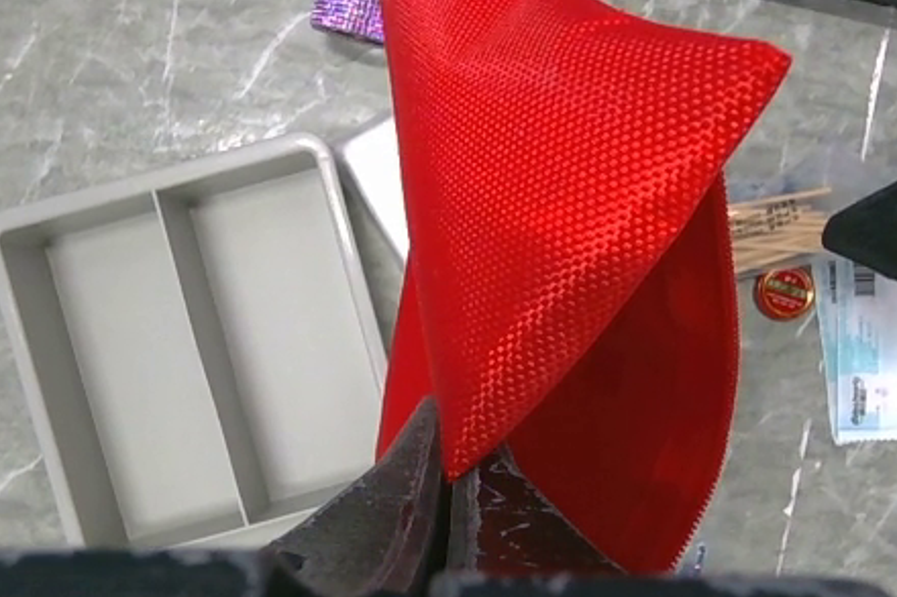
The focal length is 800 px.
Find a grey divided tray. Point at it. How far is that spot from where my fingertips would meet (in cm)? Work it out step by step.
Where the fingertips would meet: at (462, 418), depth ≈ 14.9 cm
Grey divided tray: at (186, 302), depth ≈ 31.9 cm
Forward = object depth - fingertip depth = 31.9 - 14.9 = 17.0 cm
Right of the fingertips ≈ -11.8 cm
Down from the fingertips ≈ -2.6 cm
Total distance = √(forward² + right² + down²) = √(17.0² + (-11.8)² + (-2.6)²) = 20.9 cm
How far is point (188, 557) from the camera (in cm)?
3.5
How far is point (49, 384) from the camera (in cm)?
32.4
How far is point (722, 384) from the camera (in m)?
0.16
